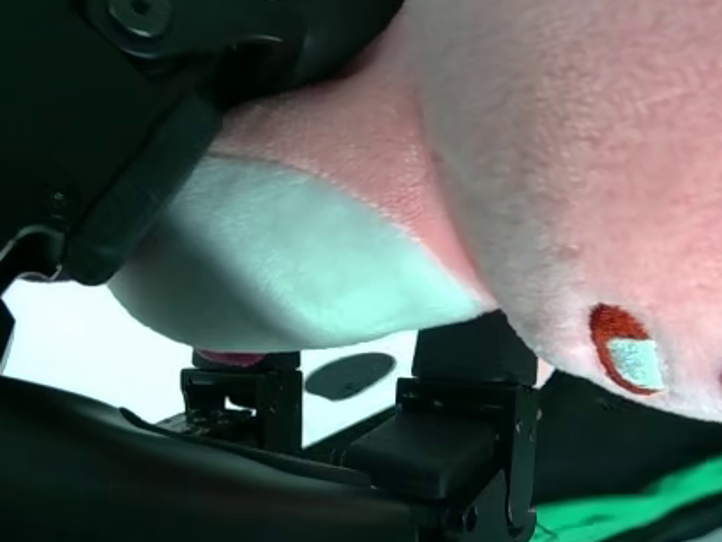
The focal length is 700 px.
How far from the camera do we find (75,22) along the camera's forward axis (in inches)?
2.63

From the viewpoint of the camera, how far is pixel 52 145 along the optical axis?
0.065 m

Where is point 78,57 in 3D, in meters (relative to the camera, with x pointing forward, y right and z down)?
(0.067, -0.025, -0.019)

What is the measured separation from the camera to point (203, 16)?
0.068 metres

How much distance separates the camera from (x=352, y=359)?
35.3 cm

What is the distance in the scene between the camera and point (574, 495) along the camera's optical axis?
0.712 metres

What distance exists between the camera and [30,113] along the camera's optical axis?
0.065 m

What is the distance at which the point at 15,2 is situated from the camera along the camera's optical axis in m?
0.066

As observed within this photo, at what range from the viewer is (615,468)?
67.4 cm

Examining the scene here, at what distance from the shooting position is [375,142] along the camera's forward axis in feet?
0.218
